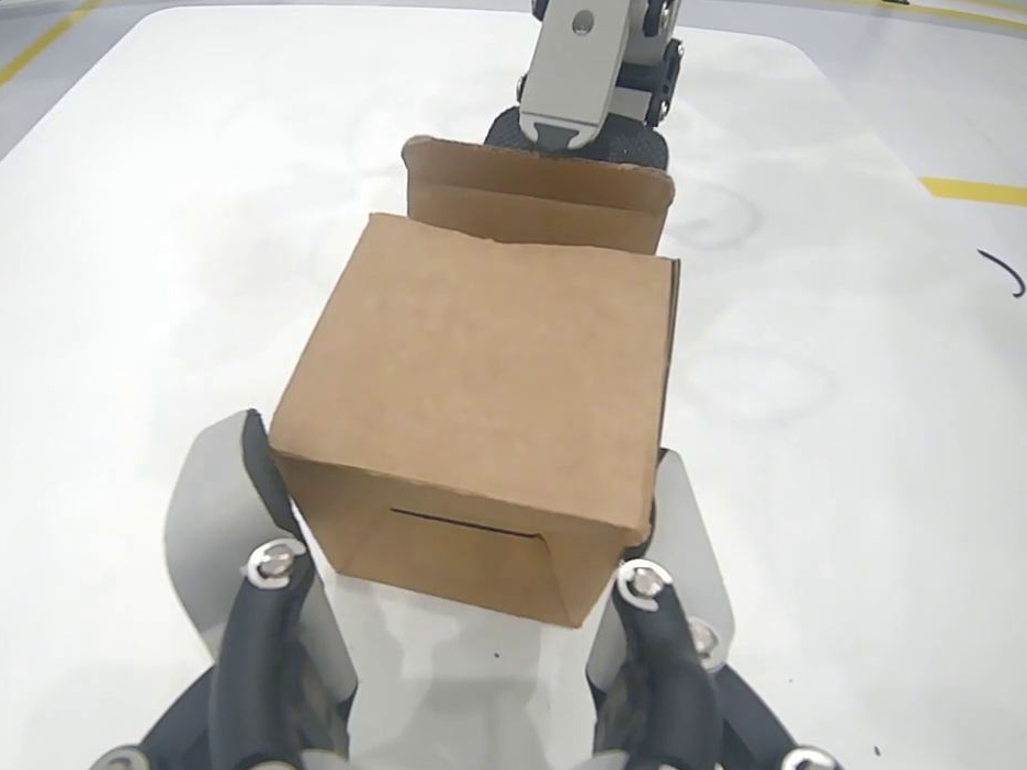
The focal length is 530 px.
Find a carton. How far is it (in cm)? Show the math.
Position in the image: (481, 362)
Edges: (303, 354), (662, 404)
Size in pixels = sqrt((662 - 303)^2 + (404 - 354)^2) = 362 px
Physical size ≈ 8.0 cm
Depth = focal length * physical size / size in pixels = 530 * 8.0 / 362 = 11.7 cm
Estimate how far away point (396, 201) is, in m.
0.292
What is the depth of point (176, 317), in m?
0.237
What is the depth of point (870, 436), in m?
0.212
